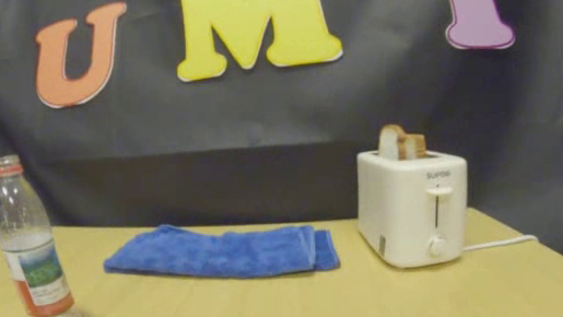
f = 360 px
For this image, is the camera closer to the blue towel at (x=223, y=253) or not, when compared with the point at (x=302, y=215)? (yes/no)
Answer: Yes
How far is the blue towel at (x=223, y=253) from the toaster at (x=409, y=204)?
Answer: 28.4 centimeters
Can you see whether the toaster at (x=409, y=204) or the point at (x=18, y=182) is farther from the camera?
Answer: The toaster at (x=409, y=204)
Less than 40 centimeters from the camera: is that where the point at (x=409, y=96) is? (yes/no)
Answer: No
